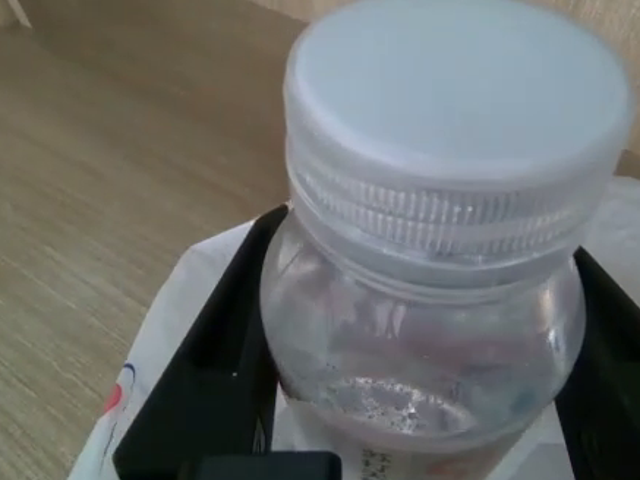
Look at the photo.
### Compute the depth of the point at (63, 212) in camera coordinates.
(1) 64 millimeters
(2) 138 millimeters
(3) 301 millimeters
(3)

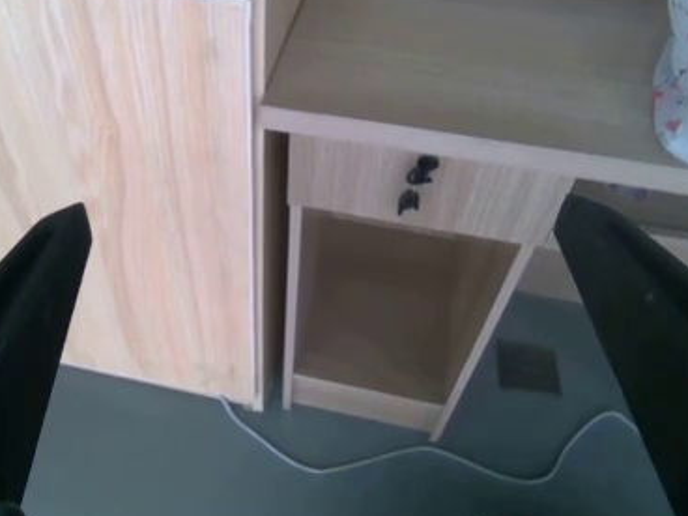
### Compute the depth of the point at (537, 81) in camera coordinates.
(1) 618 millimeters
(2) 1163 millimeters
(1)

